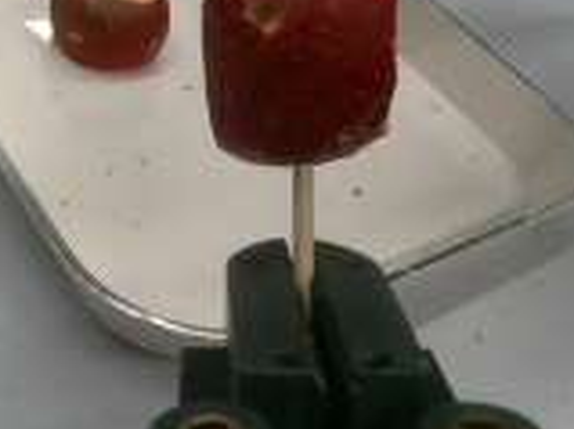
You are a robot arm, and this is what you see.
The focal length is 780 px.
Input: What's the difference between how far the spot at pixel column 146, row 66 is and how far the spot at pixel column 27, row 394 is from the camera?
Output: 7.2 cm
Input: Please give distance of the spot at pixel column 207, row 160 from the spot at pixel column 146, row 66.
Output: 3.5 cm
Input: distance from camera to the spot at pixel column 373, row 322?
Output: 8.2 cm
